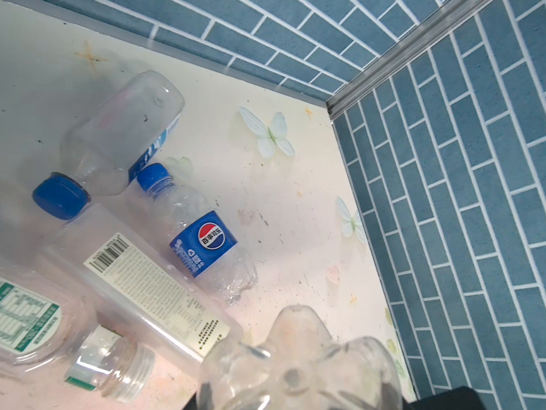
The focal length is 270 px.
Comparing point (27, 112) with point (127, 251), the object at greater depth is point (27, 112).
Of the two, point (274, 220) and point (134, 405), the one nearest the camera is point (134, 405).
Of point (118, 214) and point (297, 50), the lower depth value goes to point (118, 214).
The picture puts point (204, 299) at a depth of 10.0 inches.
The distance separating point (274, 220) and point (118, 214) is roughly 8.3 inches.
